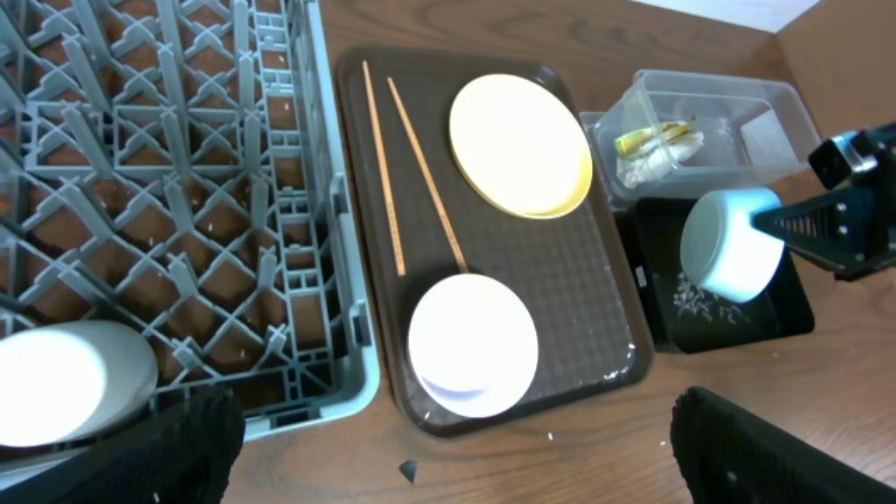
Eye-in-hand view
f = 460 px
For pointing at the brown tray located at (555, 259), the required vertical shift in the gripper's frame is down.
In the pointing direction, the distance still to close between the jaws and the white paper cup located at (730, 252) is 30cm.
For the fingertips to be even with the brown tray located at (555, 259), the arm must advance 38cm.
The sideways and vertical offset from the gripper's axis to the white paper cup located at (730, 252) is 26cm to the right and 11cm down.
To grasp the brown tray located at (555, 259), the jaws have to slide right.
